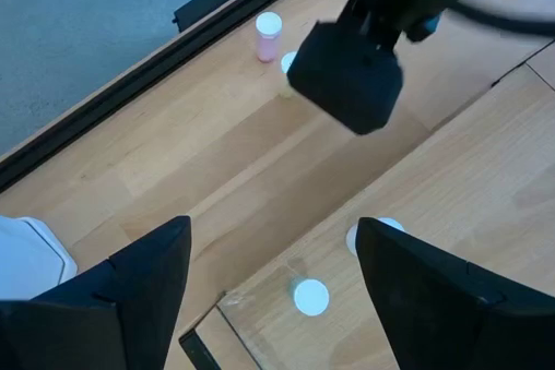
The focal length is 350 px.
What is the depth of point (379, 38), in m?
0.205
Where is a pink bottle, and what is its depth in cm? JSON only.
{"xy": [268, 22], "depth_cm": 37.1}
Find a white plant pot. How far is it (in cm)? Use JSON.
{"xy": [25, 261], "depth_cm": 29.3}
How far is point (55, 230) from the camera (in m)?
0.387
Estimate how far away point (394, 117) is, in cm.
40.8
